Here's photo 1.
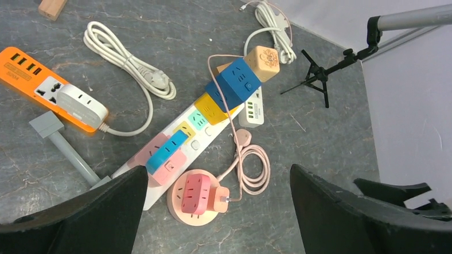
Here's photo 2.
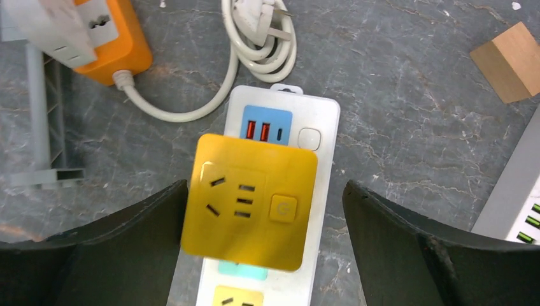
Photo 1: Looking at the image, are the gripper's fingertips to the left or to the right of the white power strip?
Right.
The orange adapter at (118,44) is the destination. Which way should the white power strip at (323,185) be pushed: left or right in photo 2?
Left.
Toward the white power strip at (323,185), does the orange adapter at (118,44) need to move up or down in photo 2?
Down.
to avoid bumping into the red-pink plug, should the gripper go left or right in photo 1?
Right.
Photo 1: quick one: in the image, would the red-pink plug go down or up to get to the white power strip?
Up.
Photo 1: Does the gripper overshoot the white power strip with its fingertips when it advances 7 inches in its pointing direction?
Nope.
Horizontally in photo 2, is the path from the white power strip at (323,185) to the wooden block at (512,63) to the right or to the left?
Right.
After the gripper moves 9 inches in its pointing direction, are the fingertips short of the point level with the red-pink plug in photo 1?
Nope.
